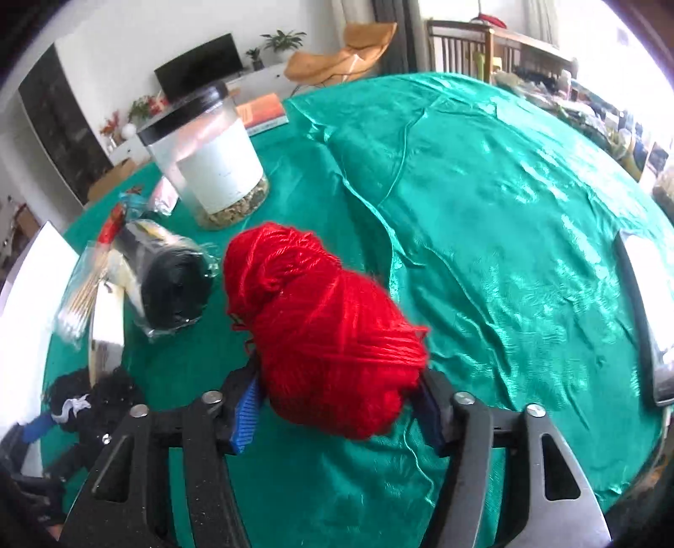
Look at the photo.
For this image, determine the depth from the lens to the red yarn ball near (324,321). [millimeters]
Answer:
Approx. 89mm
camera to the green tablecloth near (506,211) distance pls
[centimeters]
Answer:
Approx. 17cm
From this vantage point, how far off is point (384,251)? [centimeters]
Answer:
Approx. 16cm
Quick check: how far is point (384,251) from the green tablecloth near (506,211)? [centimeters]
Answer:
Approx. 11cm
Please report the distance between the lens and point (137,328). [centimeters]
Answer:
Approx. 17cm
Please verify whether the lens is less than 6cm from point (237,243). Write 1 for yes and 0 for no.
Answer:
0
